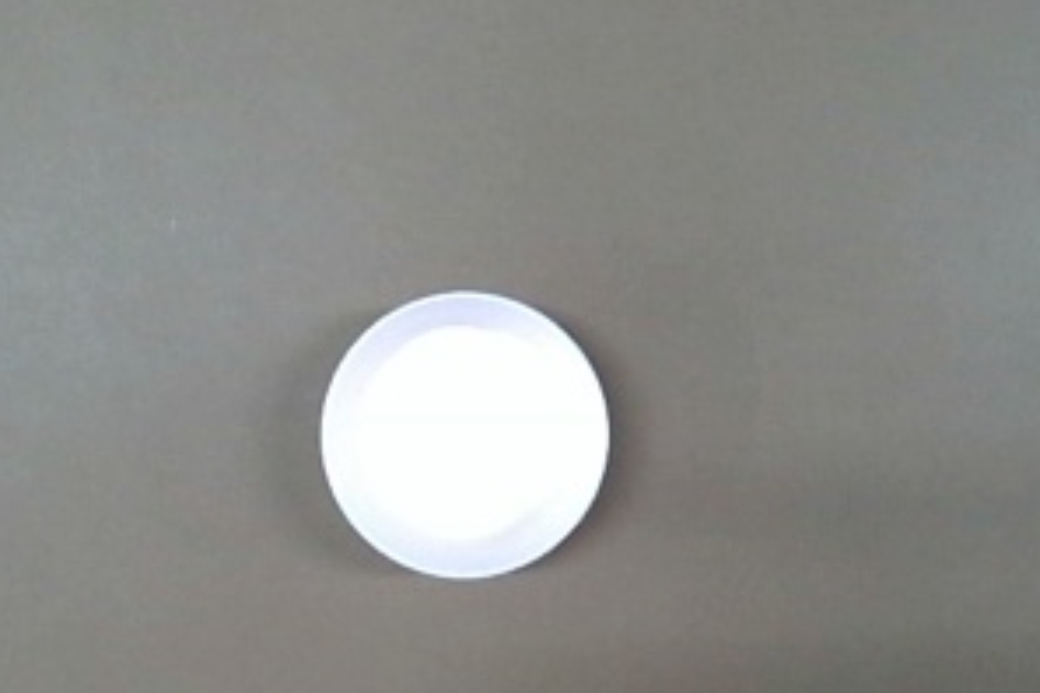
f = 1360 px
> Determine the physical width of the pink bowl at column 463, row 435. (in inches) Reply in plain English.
To fit around the pink bowl at column 463, row 435, the fingers should spread 4.9 in.
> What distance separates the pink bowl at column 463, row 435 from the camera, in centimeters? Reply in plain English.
In this image, the depth of the pink bowl at column 463, row 435 is roughly 60.3 cm.
